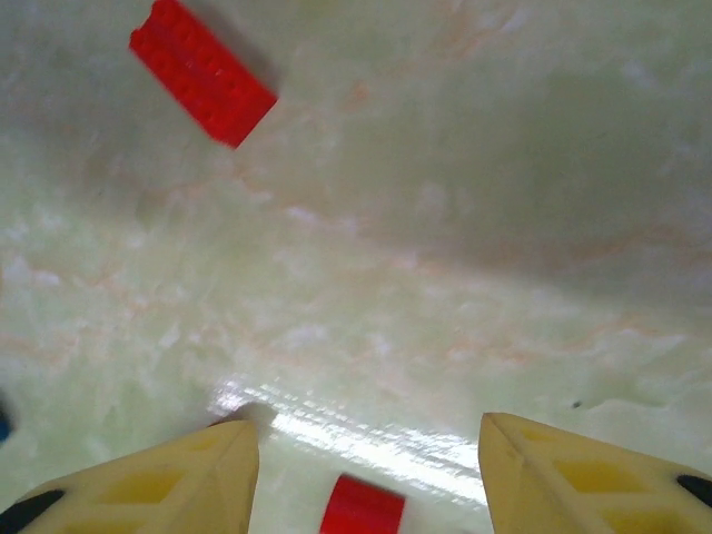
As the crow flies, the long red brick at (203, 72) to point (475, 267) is 0.14 meters.
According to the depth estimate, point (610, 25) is 0.16 meters from the camera.
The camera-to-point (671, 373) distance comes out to 0.16 meters.
